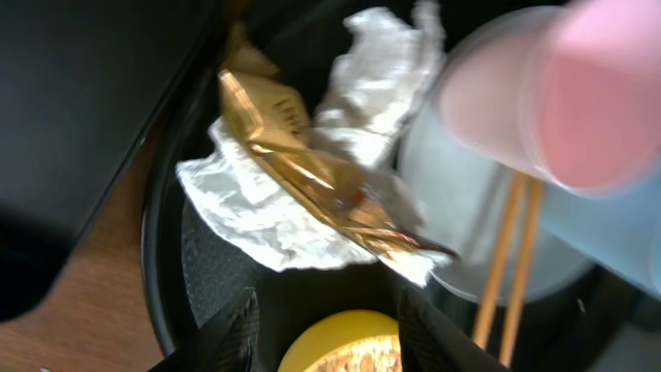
[request] What three-part shift, in the hand's frame, reaches the pink cup? Use m. A rough figure will do. Positive means right and down and forward.
[reply] (0.09, -0.05, 0.06)
